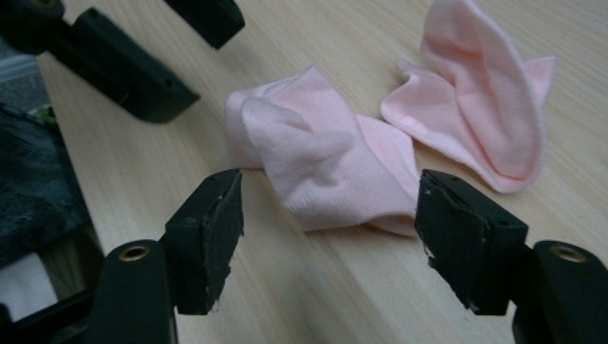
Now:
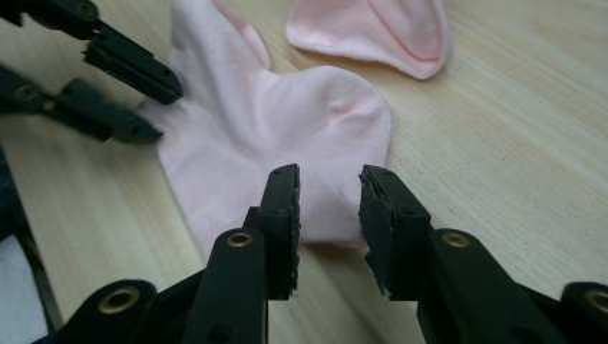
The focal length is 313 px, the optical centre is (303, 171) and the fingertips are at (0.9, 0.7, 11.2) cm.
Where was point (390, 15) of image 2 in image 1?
[484, 127]
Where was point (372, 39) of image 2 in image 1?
[461, 143]
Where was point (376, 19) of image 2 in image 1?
[462, 123]
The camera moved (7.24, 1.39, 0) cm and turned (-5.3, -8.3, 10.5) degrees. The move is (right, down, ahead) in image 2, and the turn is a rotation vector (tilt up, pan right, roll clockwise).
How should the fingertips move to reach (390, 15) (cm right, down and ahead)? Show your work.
Same point in image 1: (484, 127)
Lens distortion: small
Corrected for the turn = (484, 127) rotated by (5.3, 8.3, -10.5) degrees = (540, 50)
Parallax in x = 540 - 390 = 150 px
Pixels from centre = 540 - 303 = 237 px
Depth = (focal length · move right - pixels from centre · move ahead) / parallax = (313 · 7.24 - 237 · 0) / 150 = (2266.12 - 0) / 150 = 2266.12 / 150 = 15.1 cm
Right of the camera = (x - centre x) · depth / focal length = (390 - 303) · 15.1 / 313 = 4.2 cm
Down from the camera = (y - centre y) · depth / focal length = (15 - 171) · 15.1 / 313 = -7.5 cm
From the fingertips = (right, down, depth) - fingertips = (4.2, -7.5, 15.1) - (0.9, 0.7, 11.2) = (3.3, -8.2, 3.9) cm
Between the fingers? no
